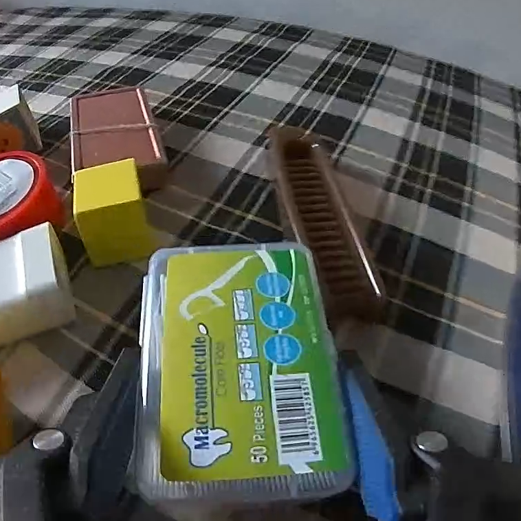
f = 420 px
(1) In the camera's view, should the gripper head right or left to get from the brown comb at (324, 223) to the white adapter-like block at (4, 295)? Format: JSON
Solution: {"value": "left"}
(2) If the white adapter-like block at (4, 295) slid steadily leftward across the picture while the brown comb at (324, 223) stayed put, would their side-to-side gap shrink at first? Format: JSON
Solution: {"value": "no"}
